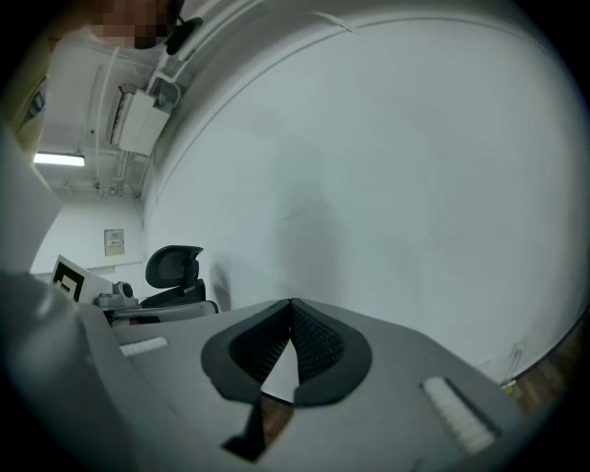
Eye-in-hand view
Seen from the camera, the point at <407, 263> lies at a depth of 33.9 cm.
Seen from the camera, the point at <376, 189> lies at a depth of 37.3 cm.
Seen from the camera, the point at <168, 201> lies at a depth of 123.0 cm.
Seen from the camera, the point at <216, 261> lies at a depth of 77.3 cm.
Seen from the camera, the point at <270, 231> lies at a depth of 56.4 cm.
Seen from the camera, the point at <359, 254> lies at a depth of 40.6 cm.
